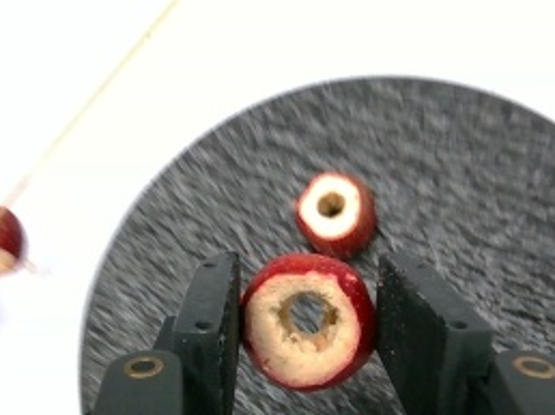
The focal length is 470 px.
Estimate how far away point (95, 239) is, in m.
0.24
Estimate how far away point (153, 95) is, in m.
0.26
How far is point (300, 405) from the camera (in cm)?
17.0
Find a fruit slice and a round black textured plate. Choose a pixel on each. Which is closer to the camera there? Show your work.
Fruit slice: at (308, 360), depth ≈ 8.2 cm
Round black textured plate: at (508, 205), depth ≈ 16.7 cm
Comparison: 8.2 < 16.7
Closer: fruit slice
